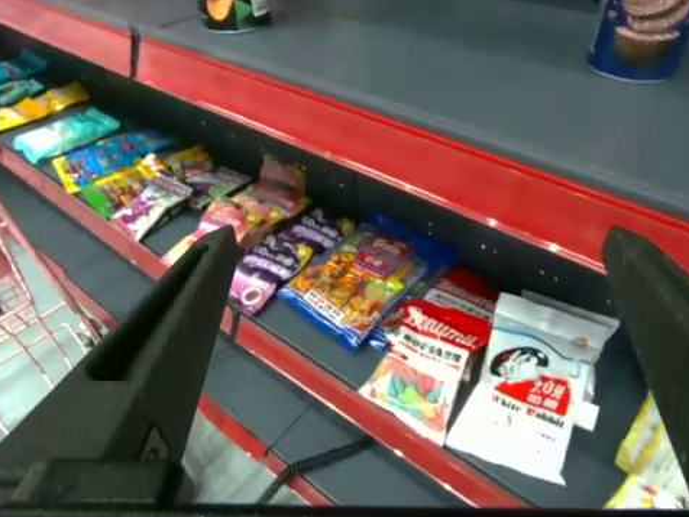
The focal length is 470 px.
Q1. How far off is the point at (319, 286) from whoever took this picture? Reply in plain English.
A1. Around 28.5 inches.

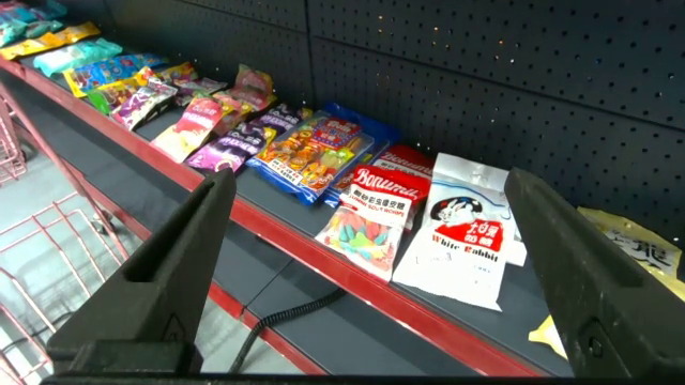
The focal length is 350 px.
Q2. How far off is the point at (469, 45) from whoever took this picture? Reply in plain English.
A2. Around 20.0 inches.

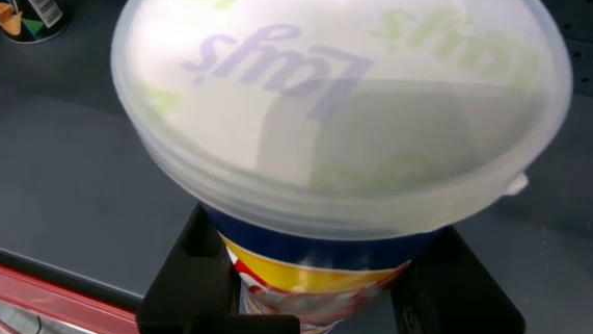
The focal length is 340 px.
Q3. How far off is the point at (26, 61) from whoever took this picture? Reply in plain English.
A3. Around 12.7 inches.

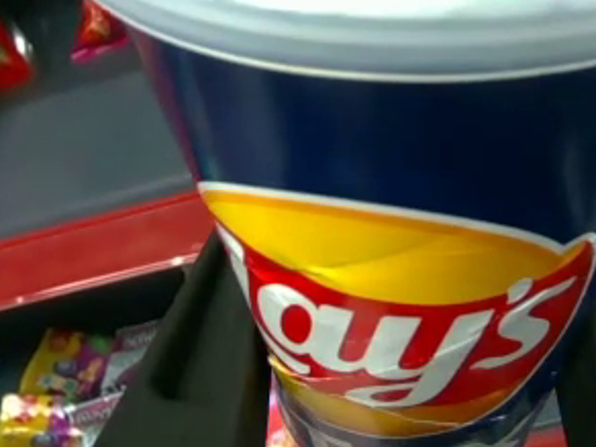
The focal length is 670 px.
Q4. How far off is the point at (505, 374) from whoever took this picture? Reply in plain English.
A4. Around 3.1 inches.

